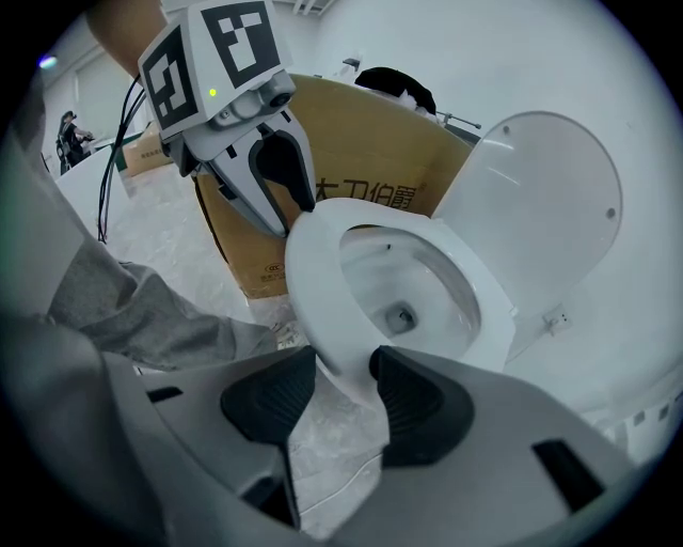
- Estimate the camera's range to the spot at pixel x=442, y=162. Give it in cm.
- 39.6 centimeters
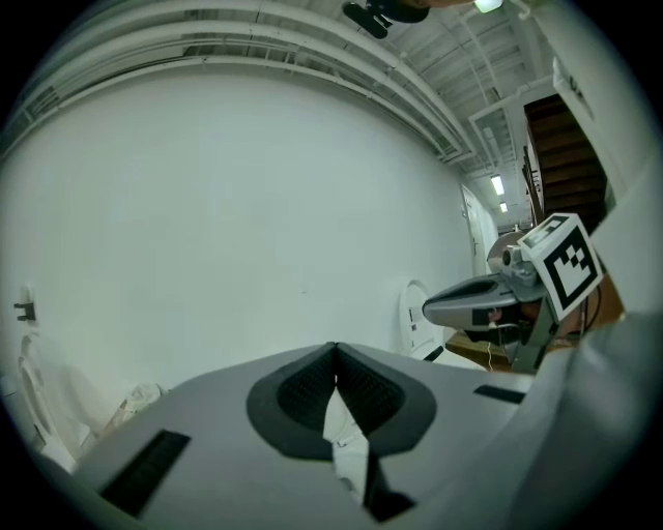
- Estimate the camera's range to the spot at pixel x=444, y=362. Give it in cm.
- 77.8 centimeters
